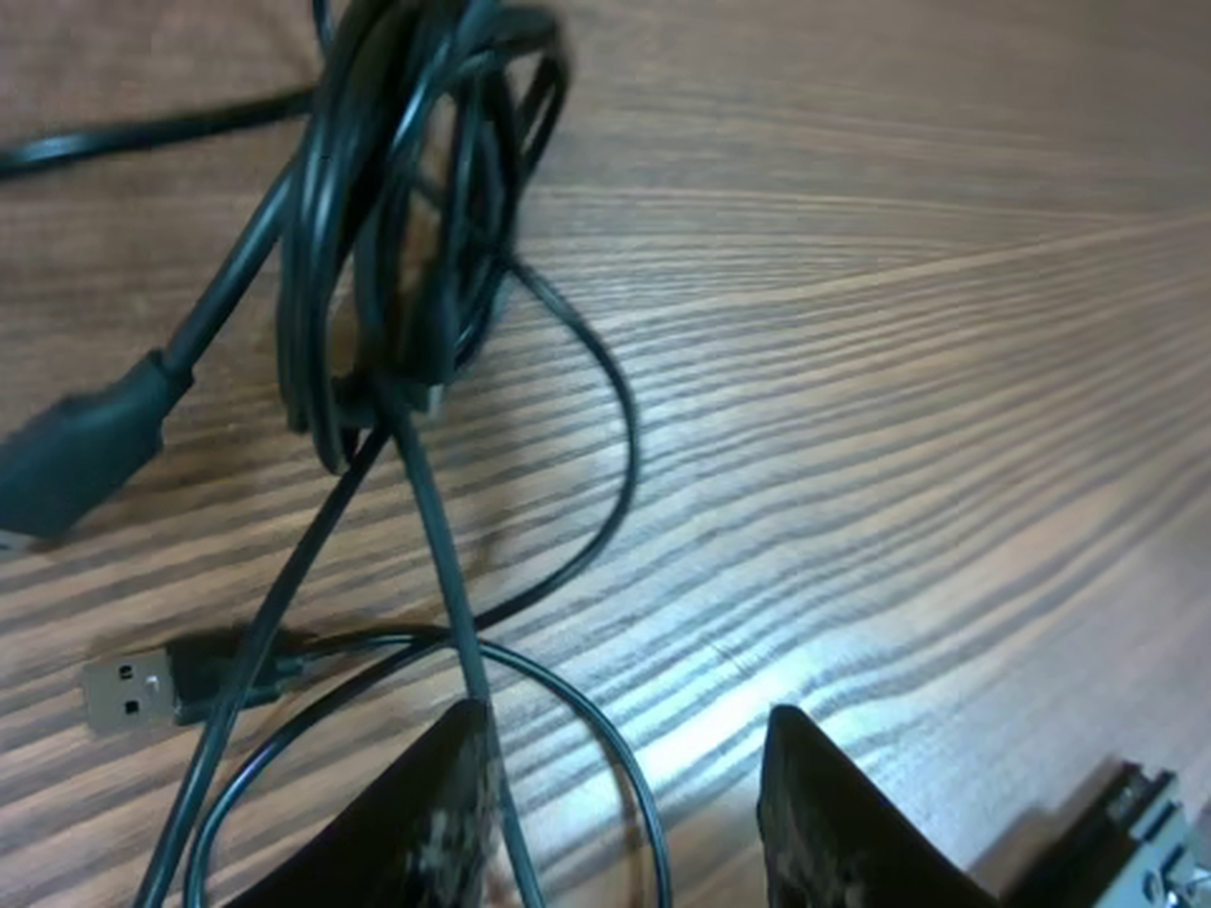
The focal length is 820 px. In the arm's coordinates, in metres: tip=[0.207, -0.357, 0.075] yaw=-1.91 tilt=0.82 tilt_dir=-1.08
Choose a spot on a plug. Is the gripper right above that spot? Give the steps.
Plug: pixel (49, 475)
Where the gripper would land: (378, 657)
Offset right in the image ≈ -0.057 m
Offset up in the image ≈ 0.033 m
Image right, in the arm's axes = (cos(yaw), sin(yaw)) = (cos(-1.91), sin(-1.91)) = (-0.333, -0.943)
Image up, in the arm's axes = (-sin(yaw), cos(yaw)) = (0.943, -0.333)
Move = offset right * image right + offset up * image up = -0.057 * (-0.333, -0.943) + 0.033 * (0.943, -0.333) = (0.050, 0.043) m
Target = tip + move = (0.207, -0.357) + (0.050, 0.043) = (0.257, -0.314) m
Distance to move = sqrt(0.050^2 + 0.043^2) = 0.066 m
Lined up (within 0.02 m)? 0.066 >= 0.02, so no
